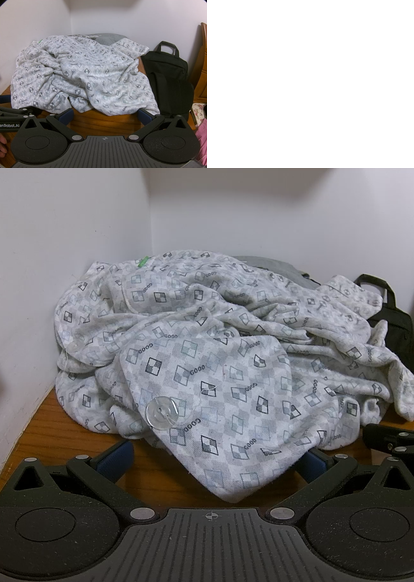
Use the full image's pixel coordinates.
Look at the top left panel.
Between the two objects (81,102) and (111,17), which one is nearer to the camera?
(81,102)

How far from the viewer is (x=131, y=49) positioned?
25.4cm

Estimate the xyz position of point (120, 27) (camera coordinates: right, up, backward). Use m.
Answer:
(0.082, 0.343, -0.473)

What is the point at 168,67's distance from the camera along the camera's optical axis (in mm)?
474

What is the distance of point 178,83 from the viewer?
1.351ft

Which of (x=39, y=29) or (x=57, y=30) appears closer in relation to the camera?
(x=39, y=29)

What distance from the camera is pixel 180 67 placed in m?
0.454

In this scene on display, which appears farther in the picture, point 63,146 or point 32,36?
point 32,36

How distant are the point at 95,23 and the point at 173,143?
0.613 meters

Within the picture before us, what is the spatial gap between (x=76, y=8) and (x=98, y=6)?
0.137m

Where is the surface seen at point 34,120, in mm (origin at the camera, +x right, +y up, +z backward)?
(-64, -29, -66)

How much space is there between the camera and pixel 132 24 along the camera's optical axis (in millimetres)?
445

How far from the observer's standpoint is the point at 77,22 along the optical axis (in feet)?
1.610

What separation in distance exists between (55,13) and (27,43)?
22.6 cm

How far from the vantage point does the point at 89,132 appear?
13.7 cm

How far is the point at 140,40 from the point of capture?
1.619 feet

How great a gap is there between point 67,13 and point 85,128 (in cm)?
62.0
